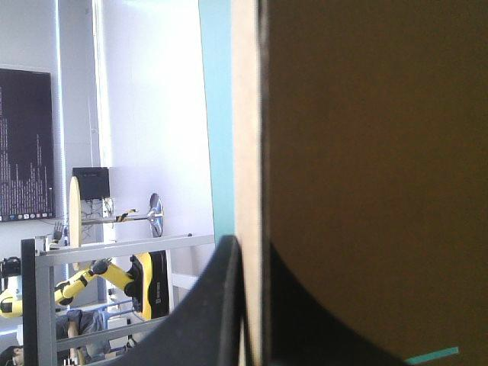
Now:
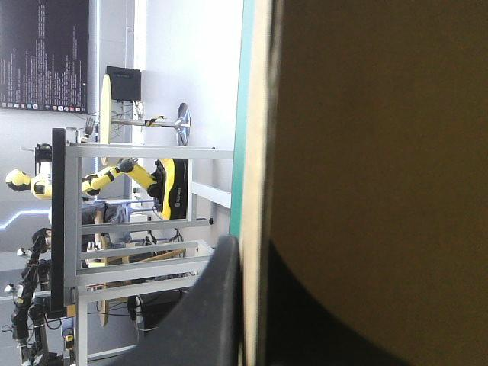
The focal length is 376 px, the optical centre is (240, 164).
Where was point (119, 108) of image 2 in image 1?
[88, 208]
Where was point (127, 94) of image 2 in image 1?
[96, 193]
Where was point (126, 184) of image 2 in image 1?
[100, 287]
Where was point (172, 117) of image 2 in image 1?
[144, 209]
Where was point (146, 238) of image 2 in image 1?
[127, 344]
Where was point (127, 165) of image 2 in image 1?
[101, 266]
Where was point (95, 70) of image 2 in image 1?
[61, 173]
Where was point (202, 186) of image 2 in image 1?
[182, 276]
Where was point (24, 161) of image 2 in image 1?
out of view
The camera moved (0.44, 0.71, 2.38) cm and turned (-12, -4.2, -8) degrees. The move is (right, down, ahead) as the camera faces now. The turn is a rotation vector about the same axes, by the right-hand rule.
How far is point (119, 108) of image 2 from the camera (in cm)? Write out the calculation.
In image 1: (88, 208)
Lens distortion: small
With the camera's turn undone = (88, 208) rotated by (12, 4.2, 8) degrees = (120, 110)
Shift in y = 110 - 108 = 2 px, too small to triangulate
Depth ≈ 416.8 cm
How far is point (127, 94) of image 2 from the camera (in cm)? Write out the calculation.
In image 1: (96, 193)
Lens distortion: small
With the camera's turn undone = (96, 193) rotated by (12, 4.2, 8) degrees = (128, 96)
Shift in y = 96 - 94 = 2 px, too small to triangulate
Depth ≈ 417.7 cm
